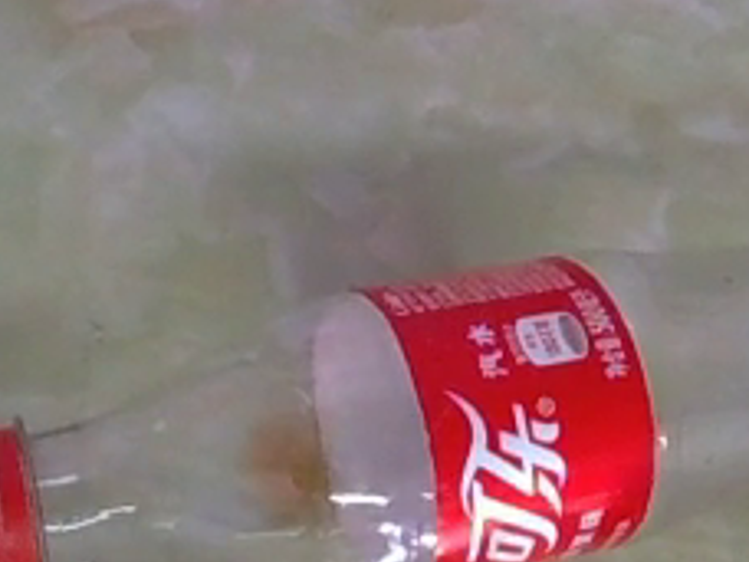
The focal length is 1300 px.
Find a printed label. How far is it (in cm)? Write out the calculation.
Pixel: (523, 353)
Endpoints: (492, 270), (553, 556)
Size in the image = √((553 − 492)² + (556 − 270)²) = 292 px
Physical size ≈ 5.5 cm
Distance = focal length × physical size ÷ size in the image = 1300 × 5.5 ÷ 292 = 24.5 cm
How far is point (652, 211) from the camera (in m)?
0.324
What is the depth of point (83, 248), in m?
0.274
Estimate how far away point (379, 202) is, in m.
0.299
